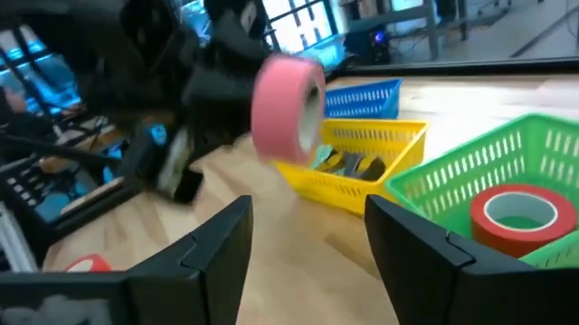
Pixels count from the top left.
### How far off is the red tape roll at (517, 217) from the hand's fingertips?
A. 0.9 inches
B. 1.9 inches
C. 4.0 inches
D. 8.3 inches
D

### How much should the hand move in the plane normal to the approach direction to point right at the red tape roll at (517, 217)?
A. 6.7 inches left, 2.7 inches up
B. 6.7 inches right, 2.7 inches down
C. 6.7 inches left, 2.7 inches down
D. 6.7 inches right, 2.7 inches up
B

